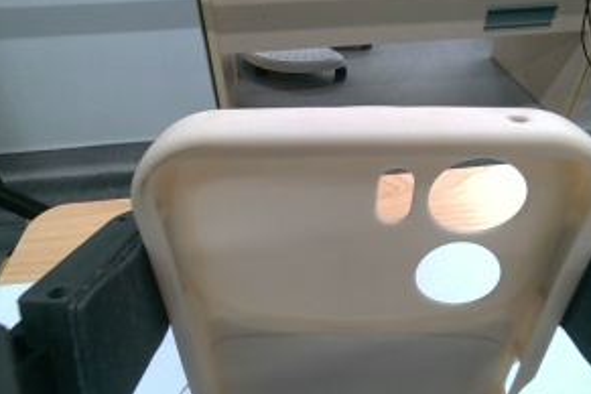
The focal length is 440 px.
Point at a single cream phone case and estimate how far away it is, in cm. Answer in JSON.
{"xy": [370, 269], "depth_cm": 8.3}
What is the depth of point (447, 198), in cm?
34.6
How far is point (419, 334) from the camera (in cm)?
9.2
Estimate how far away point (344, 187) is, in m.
0.07
